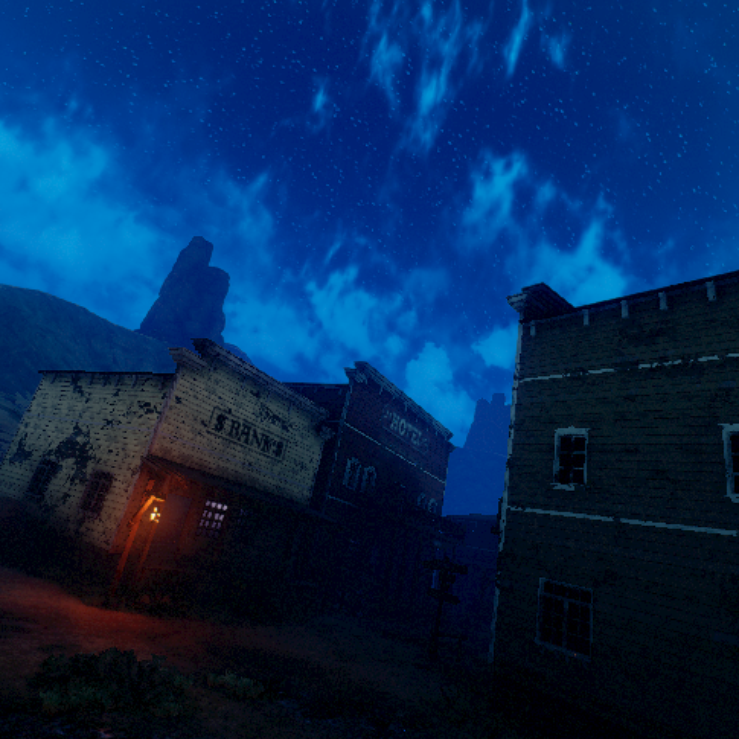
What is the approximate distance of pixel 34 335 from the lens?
55643 mm

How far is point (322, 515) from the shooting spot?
23.1 meters

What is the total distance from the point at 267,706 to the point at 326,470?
17490 millimetres

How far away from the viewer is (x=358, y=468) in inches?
1146

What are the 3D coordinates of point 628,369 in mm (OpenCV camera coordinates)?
(7019, -45, 13849)

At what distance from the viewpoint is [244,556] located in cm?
2116

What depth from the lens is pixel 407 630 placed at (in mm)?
24290

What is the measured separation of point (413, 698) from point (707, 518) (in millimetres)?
8006

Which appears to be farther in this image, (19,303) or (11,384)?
(19,303)

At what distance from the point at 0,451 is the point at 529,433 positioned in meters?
34.1

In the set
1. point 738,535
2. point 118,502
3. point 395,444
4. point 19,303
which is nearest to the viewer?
point 738,535

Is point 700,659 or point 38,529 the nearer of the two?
point 700,659

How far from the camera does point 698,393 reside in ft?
40.7

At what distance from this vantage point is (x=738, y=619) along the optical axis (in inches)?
415

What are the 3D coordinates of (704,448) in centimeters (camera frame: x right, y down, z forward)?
(764, 177, 1192)

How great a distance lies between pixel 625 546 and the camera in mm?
12455

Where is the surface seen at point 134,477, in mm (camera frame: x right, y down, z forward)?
(-8126, 3708, 16699)

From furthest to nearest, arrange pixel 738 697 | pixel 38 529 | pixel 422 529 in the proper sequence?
pixel 422 529
pixel 38 529
pixel 738 697

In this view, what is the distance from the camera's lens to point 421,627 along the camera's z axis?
2619 centimetres

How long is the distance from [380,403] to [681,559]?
20843mm

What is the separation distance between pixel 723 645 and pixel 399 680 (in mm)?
7687

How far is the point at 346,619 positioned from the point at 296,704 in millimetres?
13253
